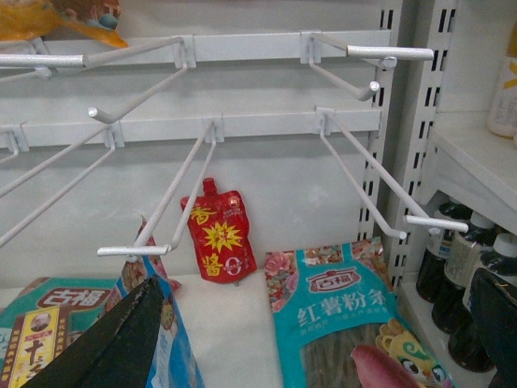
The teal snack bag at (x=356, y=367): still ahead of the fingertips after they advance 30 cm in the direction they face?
no
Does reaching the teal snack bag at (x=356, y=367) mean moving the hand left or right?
Hmm, right.
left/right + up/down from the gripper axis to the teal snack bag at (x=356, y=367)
Go 8.0 cm to the right and 29.7 cm down.
